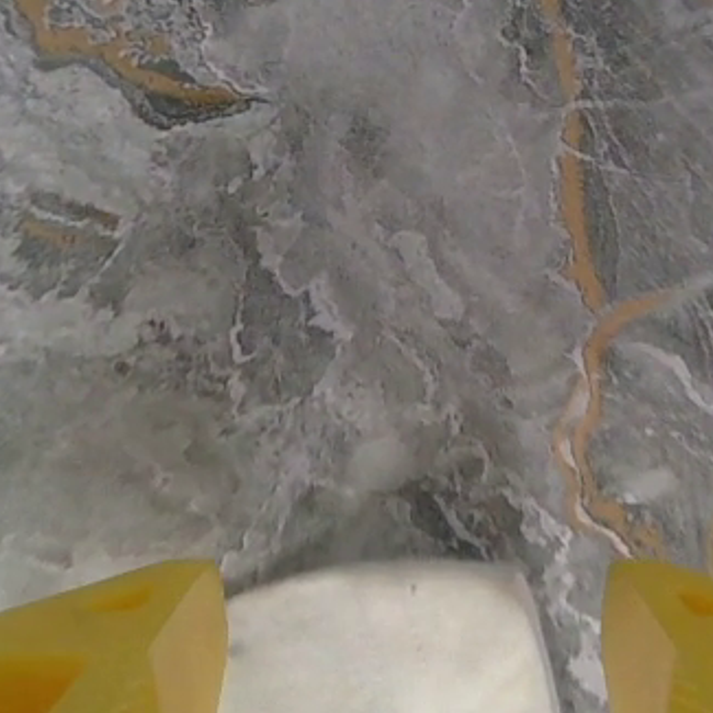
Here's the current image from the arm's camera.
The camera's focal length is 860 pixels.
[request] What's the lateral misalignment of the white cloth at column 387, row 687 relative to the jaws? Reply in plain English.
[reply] Taken left-right from the claw, the white cloth is located 0.3 cm left.
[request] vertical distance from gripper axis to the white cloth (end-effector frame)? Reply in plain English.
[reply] The up/down move of the end effector in its own frame that lines it up with the white cloth is 2.7 cm down.
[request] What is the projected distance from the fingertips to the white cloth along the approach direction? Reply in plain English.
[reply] The forward offset of the white cloth from the gripper's fingertips along the tool axis is 1.2 cm.
